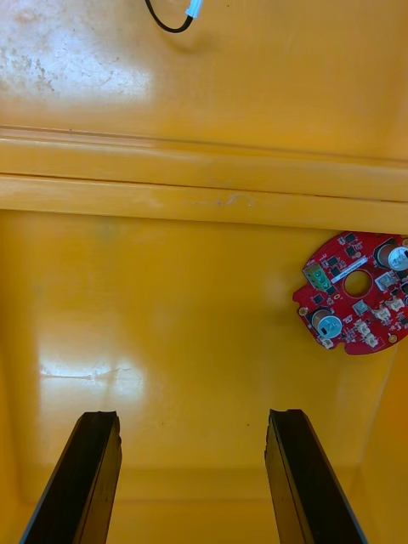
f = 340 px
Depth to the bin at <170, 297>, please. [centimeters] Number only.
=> 23.6
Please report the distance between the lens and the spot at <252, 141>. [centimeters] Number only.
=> 20.5
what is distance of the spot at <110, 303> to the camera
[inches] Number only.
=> 9.3
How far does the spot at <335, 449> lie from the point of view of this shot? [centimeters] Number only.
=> 29.2
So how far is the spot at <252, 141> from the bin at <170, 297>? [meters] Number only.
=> 0.116
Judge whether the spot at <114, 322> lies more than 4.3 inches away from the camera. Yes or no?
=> Yes
